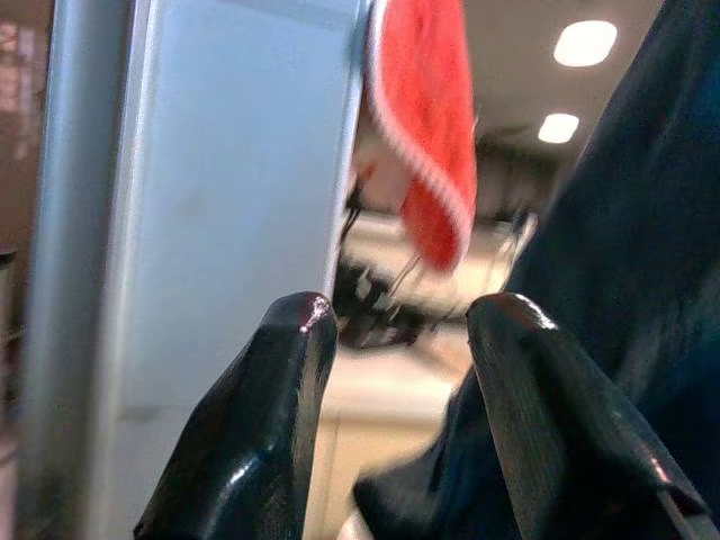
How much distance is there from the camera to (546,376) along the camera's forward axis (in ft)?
0.223

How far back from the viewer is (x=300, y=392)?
0.068 meters

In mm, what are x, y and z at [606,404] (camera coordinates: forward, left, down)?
(62, -33, 18)

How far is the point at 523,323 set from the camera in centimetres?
8.1

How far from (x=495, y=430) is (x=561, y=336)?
0.075 feet

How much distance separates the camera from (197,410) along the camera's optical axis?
0.215 feet

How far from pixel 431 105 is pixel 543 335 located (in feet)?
1.113

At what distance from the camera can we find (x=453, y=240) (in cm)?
43.2

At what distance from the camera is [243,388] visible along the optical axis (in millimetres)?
65

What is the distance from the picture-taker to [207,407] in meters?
0.065

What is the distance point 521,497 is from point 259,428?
0.044 meters

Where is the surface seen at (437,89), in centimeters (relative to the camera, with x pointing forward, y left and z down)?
(37.8, -6.2, -15.0)

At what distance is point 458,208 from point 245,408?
37.1 cm

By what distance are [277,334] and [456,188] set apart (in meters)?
0.353

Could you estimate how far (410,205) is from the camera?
0.448 metres

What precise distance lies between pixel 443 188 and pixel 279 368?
13.92 inches

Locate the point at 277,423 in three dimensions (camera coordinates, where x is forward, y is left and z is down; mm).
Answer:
(61, 11, 20)

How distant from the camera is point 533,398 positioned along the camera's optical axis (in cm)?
6.8
